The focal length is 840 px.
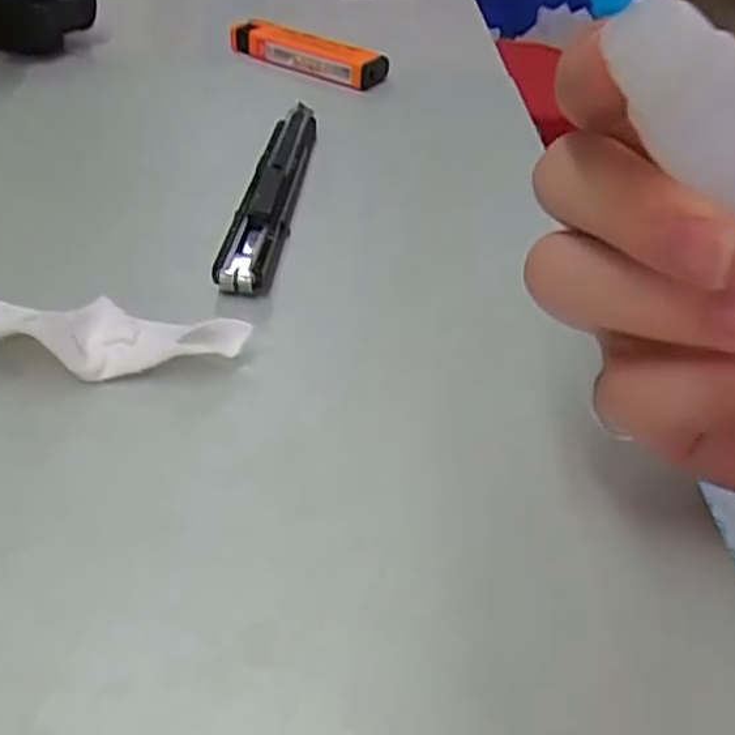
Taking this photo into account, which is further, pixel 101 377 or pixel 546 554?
pixel 101 377

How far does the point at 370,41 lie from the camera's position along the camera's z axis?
0.78m

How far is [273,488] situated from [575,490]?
7.1cm

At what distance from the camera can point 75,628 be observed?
0.540ft

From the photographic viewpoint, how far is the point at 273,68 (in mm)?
399

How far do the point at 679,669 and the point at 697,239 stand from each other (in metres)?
0.09

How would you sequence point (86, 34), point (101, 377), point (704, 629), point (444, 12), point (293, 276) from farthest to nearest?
point (444, 12) → point (86, 34) → point (293, 276) → point (101, 377) → point (704, 629)

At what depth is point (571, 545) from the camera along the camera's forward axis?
0.19 m

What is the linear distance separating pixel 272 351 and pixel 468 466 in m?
0.07

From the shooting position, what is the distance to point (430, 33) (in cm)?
74.1

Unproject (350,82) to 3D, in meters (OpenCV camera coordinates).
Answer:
(-0.008, -0.131, 0.384)

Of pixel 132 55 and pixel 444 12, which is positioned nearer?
pixel 132 55

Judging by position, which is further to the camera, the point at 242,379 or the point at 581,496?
the point at 242,379

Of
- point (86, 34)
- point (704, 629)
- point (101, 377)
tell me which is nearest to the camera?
point (704, 629)

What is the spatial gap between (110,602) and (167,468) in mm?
40

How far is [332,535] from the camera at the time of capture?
18.7cm

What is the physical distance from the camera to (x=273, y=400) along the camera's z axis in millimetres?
224

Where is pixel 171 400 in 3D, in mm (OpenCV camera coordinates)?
(-51, 8, 219)

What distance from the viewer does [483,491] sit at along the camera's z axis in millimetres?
201

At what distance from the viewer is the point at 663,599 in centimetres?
18.3

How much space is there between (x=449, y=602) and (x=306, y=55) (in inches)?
11.37

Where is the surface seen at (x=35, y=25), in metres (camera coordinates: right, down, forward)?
(-0.158, -0.163, 0.397)

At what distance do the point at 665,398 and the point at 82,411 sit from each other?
139 mm
